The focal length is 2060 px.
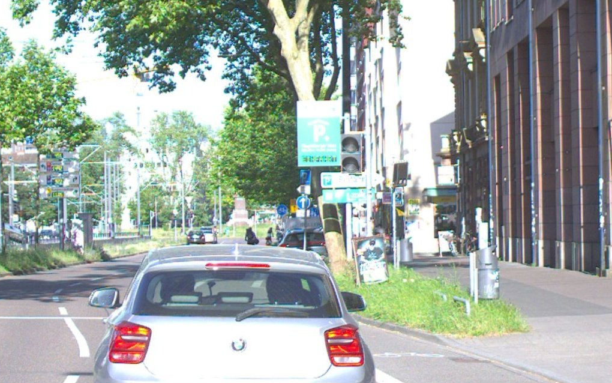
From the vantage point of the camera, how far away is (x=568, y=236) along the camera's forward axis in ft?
209

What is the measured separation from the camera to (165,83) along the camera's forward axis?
7216 cm

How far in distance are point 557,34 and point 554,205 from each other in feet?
17.3

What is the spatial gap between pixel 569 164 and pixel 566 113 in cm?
159

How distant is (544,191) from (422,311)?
3870cm

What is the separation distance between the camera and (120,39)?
237 feet

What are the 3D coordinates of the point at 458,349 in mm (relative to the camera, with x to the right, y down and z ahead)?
(1998, 2047, 26828)

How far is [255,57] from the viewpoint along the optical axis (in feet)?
243

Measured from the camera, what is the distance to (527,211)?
73.2m

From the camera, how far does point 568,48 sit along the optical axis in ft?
209

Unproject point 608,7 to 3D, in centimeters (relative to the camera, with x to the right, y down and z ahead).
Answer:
(799, -483, 5448)

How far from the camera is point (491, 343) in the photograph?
26987mm

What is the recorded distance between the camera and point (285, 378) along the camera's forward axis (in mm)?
12338

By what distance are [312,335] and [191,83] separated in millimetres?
60896

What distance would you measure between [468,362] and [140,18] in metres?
36.8

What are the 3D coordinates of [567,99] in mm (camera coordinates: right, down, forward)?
(8112, -2813, 63732)

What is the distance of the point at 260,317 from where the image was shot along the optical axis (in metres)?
11.9

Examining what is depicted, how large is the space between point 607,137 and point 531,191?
61.6 feet
